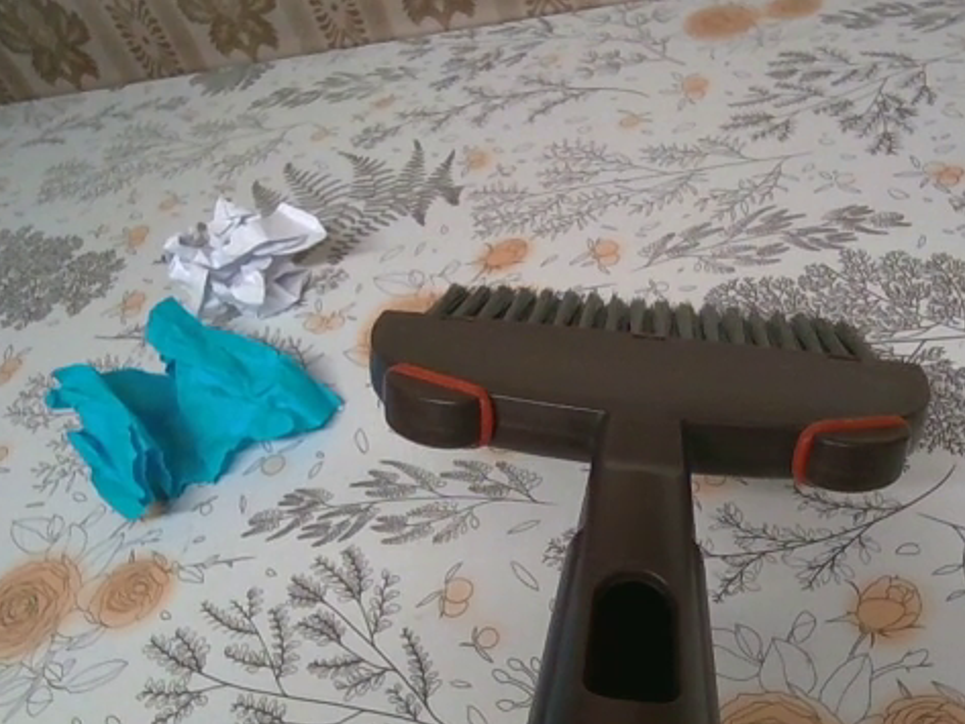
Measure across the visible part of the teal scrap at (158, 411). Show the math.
Physical span ≈ 7.8 cm
Endpoints: (81, 455), (273, 347)
Span in pixels = √((273 - 81)² + (455 - 347)²) = 220 px
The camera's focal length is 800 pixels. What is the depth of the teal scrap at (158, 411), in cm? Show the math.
Depth = focal length × physical span / span in pixels = 800 × 7.8 / 220 = 28.4 cm
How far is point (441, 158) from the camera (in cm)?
40.6
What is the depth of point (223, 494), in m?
0.29
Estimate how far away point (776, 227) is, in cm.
32.9
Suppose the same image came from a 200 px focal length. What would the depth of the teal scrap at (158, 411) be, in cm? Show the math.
Depth = focal length × physical span / span in pixels = 200 × 7.8 / 220 = 7.1 cm
